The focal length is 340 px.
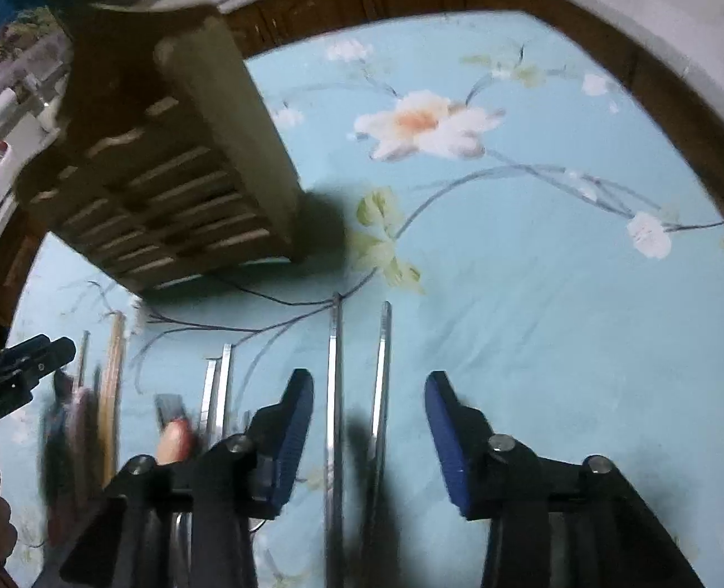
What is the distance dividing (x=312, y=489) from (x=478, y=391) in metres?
0.08

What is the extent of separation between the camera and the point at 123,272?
19.6 cm

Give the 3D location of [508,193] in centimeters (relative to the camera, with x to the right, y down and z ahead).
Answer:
(8.4, -5.8, 17.8)

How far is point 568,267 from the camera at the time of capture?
149 mm

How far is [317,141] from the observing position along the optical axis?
25.0cm

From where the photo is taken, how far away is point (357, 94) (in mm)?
273

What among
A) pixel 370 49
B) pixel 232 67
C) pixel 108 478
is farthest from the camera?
pixel 370 49

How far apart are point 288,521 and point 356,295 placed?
116 millimetres

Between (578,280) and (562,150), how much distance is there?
9.9 cm

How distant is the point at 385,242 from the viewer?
18.5 cm

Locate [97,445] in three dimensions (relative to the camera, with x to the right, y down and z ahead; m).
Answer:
(-0.189, 0.108, 0.172)

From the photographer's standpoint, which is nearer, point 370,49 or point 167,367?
point 167,367

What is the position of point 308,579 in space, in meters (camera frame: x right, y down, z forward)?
(-0.024, 0.127, 0.112)

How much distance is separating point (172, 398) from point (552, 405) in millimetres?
199

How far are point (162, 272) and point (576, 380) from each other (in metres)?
0.24

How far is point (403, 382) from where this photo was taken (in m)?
0.15

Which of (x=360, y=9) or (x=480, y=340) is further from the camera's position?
(x=360, y=9)

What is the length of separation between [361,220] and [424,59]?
0.22 metres

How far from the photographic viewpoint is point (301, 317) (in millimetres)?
176

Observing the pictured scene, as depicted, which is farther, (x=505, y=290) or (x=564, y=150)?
(x=564, y=150)

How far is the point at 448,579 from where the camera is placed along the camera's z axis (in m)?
0.10

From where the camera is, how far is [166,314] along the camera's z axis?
0.21 metres

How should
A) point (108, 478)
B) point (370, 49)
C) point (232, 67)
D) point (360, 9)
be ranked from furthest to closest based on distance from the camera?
point (360, 9)
point (370, 49)
point (108, 478)
point (232, 67)
